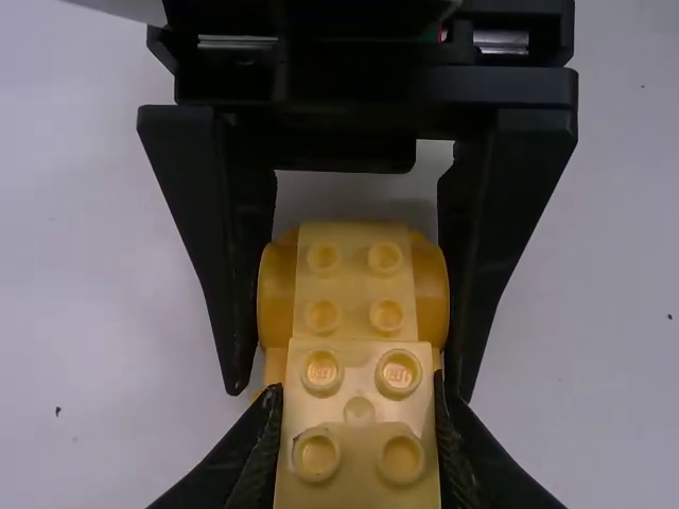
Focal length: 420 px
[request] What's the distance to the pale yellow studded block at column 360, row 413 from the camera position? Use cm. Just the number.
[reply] 8.5
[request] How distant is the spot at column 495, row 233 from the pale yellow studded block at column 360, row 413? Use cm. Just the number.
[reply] 5.2
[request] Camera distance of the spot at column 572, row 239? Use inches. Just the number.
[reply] 6.4
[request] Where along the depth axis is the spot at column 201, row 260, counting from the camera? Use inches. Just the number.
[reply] 4.1
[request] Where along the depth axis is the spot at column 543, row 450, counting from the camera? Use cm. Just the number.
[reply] 12.8
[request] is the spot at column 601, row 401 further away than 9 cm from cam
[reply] Yes
